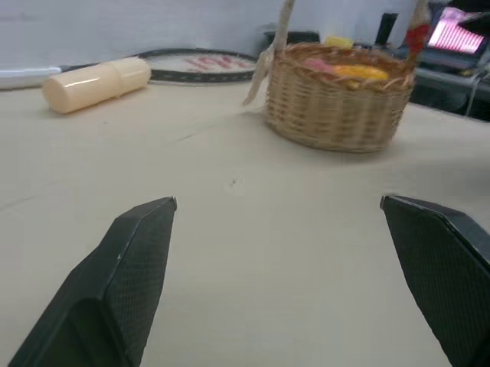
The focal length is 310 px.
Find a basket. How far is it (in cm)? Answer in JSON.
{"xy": [337, 115], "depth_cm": 37.7}
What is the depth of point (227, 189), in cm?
31.2
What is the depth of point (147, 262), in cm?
7.6
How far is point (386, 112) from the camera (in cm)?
37.6
